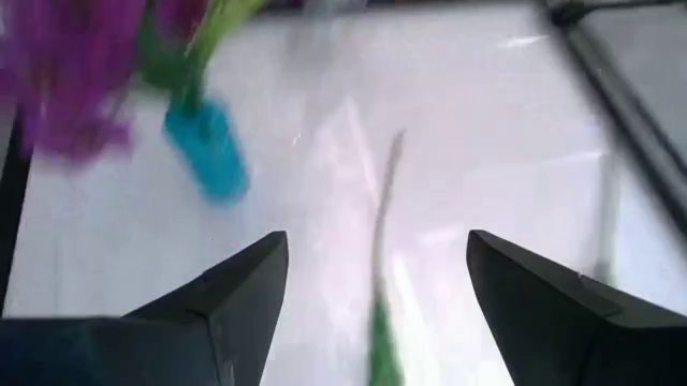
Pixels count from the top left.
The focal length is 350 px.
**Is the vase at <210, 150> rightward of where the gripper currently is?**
no

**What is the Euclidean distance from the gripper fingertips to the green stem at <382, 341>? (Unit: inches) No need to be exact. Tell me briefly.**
About 11 inches straight-line.

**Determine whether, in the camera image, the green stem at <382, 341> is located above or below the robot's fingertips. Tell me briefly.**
The green stem at <382, 341> appears below the robot's fingertips in the camera image.

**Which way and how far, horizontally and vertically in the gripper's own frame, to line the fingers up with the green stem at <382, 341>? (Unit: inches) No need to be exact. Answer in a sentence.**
The gripper should go 1 inch to the right and 8 inches down.

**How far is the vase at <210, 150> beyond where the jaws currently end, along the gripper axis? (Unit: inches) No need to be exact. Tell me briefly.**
Close to 9 inches.

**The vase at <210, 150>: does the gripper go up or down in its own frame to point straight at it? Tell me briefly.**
Move the gripper down.

